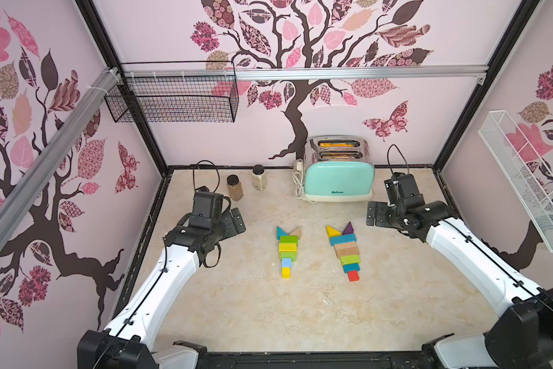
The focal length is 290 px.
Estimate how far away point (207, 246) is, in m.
0.586
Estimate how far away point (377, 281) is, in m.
0.919
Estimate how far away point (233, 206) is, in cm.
111.1
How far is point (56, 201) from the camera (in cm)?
70.2
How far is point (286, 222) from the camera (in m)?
1.065
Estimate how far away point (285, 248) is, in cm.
96.9
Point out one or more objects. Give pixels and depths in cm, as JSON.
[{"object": "yellow triangular block", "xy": [330, 232], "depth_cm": 100.8}, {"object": "long teal block", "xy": [351, 238], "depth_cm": 101.6}, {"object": "green block", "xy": [284, 240], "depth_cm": 101.7}, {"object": "teal triangular block", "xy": [279, 232], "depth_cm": 101.8}, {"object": "purple triangular block", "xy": [348, 230], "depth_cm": 101.1}, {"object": "red cube", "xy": [353, 276], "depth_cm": 92.7}]
